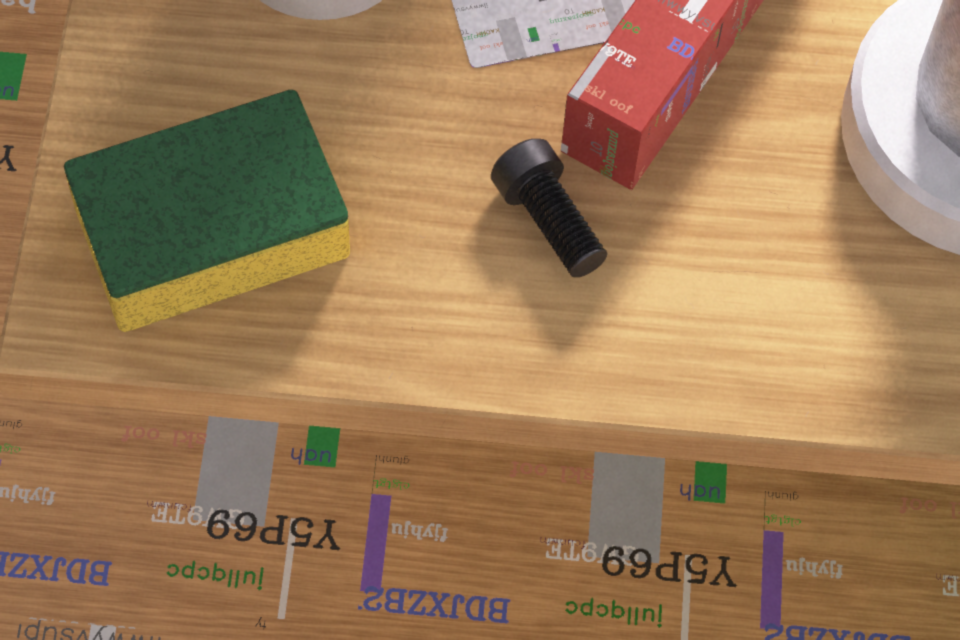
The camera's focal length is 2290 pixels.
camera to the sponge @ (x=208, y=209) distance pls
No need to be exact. approx. 39 inches
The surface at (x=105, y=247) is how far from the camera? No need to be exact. approx. 39 inches
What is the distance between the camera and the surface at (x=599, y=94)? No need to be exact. approx. 40 inches
